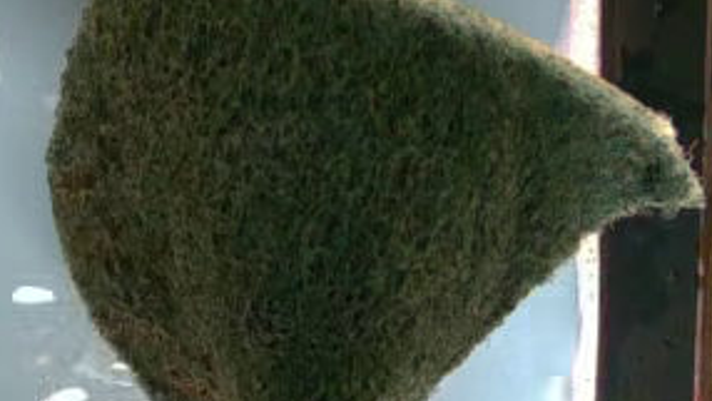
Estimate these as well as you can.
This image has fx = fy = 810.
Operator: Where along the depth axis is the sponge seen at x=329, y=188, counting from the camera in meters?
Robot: 0.083
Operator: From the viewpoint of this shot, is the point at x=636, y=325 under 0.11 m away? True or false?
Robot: false
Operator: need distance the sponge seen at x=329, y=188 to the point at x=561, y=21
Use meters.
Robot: 0.119
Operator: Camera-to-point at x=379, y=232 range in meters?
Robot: 0.084
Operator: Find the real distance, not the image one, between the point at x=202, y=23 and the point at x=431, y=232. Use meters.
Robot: 0.032
